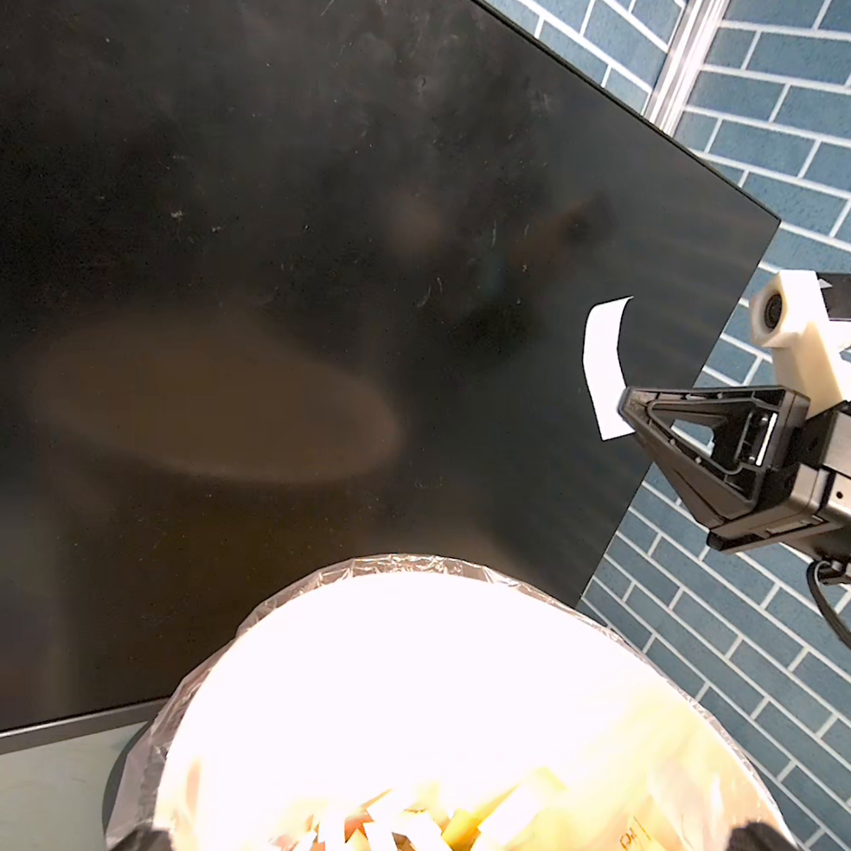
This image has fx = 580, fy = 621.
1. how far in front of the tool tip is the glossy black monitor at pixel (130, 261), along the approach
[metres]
0.168 m
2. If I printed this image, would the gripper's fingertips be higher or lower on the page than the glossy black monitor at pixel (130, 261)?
lower
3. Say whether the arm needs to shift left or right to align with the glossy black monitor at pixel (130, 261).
left
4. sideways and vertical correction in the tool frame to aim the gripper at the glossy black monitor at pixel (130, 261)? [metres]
left 0.119 m, up 0.065 m
